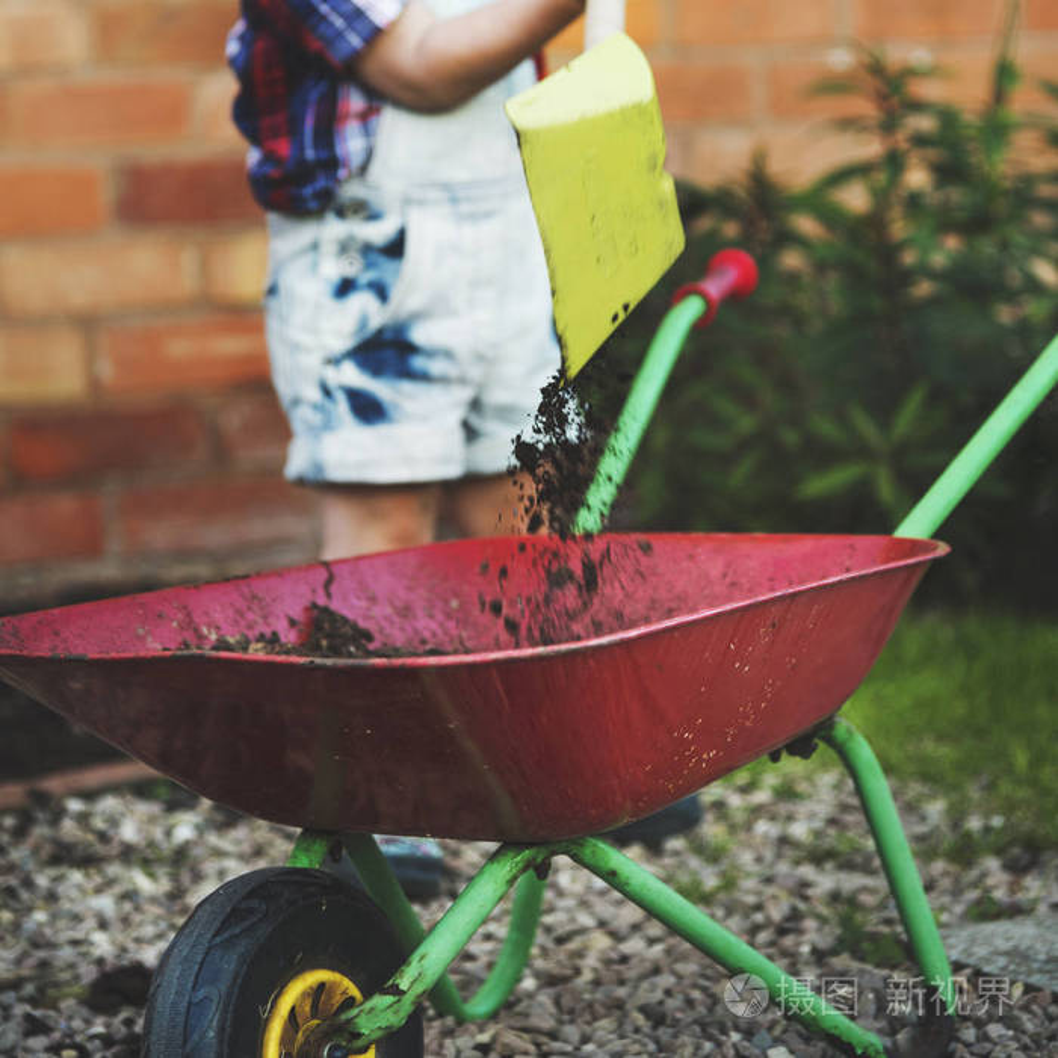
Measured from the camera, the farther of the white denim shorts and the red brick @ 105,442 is the red brick.
